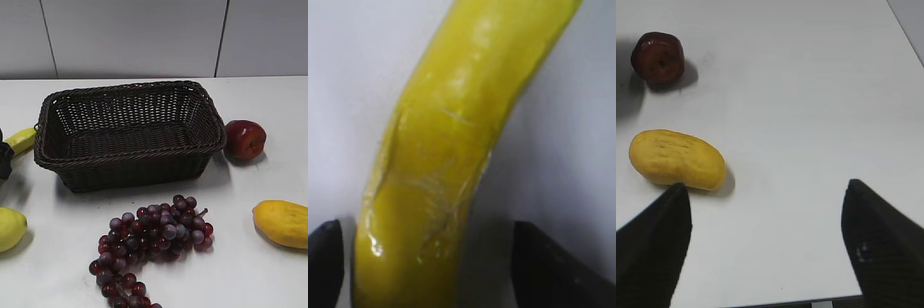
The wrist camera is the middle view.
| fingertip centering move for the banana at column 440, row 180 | 0.3 centimeters right, 3.3 centimeters up |
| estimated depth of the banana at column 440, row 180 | 9.5 centimeters |
